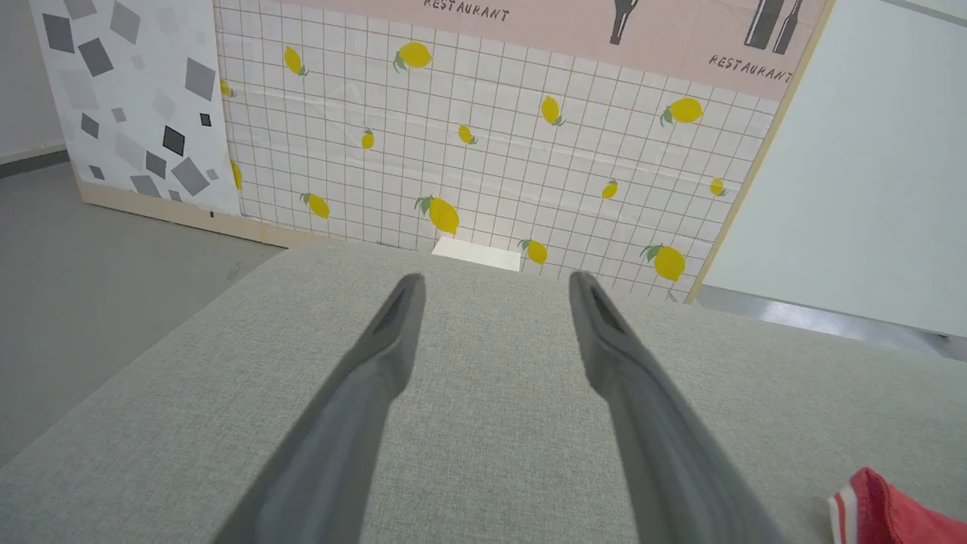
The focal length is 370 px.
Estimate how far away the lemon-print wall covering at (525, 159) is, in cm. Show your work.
True span ≈ 125.8 cm
Endpoints: (224, 100), (733, 201)
Span in the image = √((733 - 224)² + (201 - 100)²) = 519 px
Depth = focal length · true span / span in the image = 370 · 125.8 / 519 = 89.7 cm
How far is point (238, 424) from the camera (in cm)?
23.3
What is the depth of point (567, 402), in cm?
28.0
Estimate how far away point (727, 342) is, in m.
0.387
